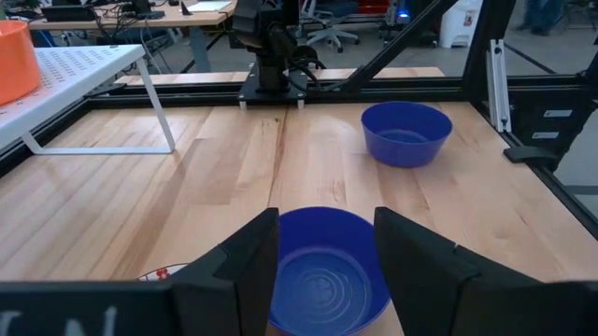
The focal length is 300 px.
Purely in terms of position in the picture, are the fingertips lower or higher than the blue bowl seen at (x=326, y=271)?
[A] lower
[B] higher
[B] higher
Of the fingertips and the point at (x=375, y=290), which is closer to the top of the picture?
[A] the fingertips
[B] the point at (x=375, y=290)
[A] the fingertips
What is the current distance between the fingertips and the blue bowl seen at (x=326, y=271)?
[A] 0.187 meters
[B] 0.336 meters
[A] 0.187 meters
